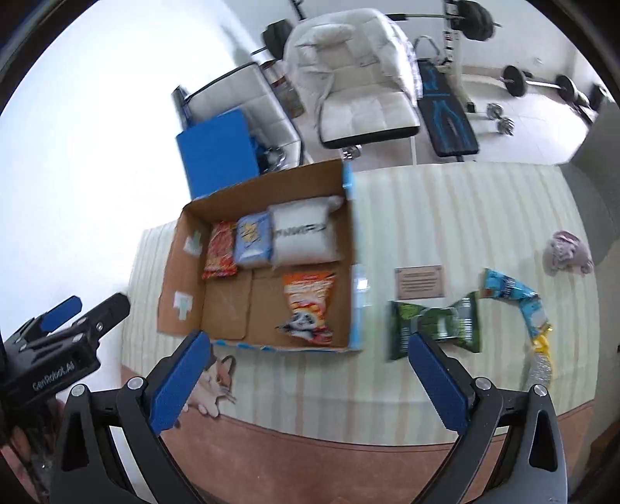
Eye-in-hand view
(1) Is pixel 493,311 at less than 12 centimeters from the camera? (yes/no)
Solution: no
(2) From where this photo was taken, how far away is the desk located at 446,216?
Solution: 32.0 centimeters
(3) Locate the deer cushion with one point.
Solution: can't see any deer cushion
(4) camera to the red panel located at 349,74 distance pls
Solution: not in this picture
